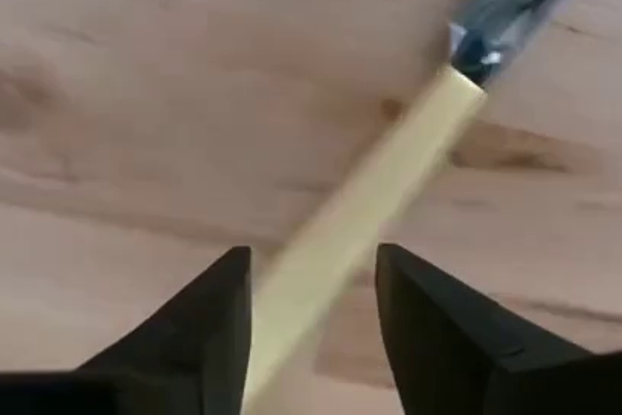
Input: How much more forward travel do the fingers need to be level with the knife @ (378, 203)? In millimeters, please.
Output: 25 mm forward.
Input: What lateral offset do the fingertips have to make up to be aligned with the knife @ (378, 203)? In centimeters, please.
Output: Close to 2.0 cm right.
